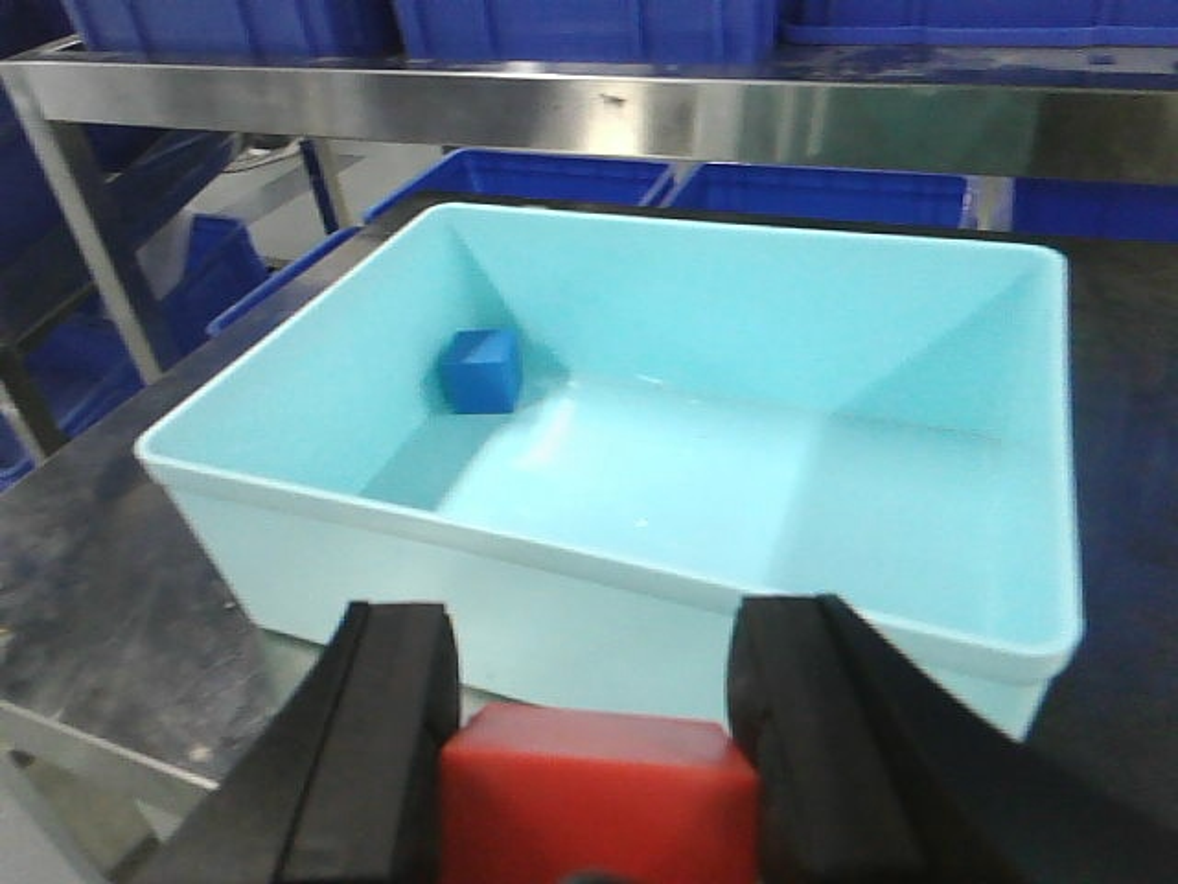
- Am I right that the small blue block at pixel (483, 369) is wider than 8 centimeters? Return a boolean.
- false
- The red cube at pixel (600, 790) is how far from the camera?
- around 9.5 centimeters
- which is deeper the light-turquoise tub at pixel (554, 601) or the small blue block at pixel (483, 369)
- the small blue block
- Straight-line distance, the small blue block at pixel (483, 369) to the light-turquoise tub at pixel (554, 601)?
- around 21.3 centimeters
